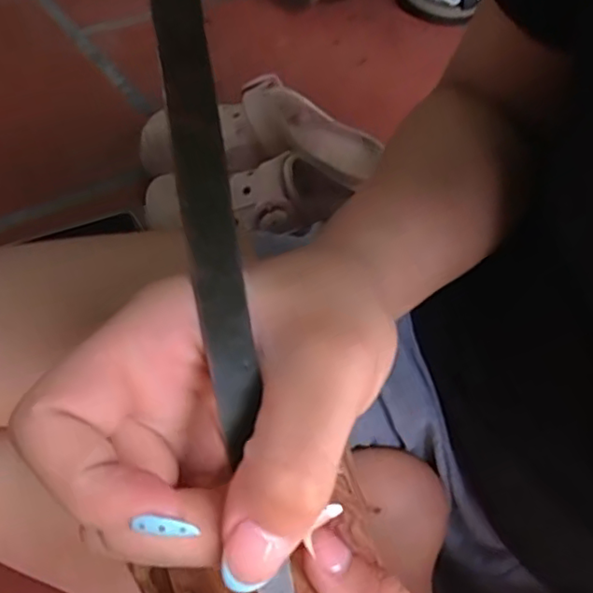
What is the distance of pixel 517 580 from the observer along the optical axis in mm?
336

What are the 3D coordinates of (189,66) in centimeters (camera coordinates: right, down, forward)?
(-3.3, -6.6, 17.3)

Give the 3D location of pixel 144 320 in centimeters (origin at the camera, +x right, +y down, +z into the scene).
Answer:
(-3.9, 0.6, 14.6)

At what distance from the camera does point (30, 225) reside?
0.53 metres

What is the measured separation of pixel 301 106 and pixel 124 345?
0.55m

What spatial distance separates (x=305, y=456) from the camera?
12.9 cm

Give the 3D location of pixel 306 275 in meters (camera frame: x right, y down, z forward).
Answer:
(0.001, -0.006, 0.171)

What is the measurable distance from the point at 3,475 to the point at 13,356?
0.06 metres

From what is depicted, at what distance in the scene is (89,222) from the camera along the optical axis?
1.773 ft

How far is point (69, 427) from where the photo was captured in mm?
130

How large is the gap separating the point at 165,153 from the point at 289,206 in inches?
6.39

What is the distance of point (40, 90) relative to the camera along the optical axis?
2.449 ft

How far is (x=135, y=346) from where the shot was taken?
0.469 feet

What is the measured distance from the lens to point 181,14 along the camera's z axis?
177 mm

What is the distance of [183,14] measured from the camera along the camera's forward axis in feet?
0.58
